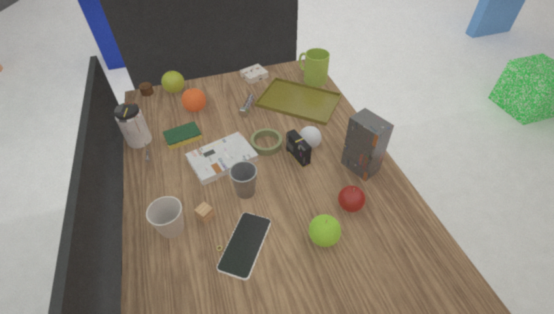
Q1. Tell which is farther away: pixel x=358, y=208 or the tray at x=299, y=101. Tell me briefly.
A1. The tray at x=299, y=101 is farther.

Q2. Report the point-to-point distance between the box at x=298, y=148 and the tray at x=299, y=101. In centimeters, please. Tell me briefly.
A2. Close to 29.6 cm.

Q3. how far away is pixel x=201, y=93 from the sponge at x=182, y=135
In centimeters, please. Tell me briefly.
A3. The distance is about 17.0 cm.

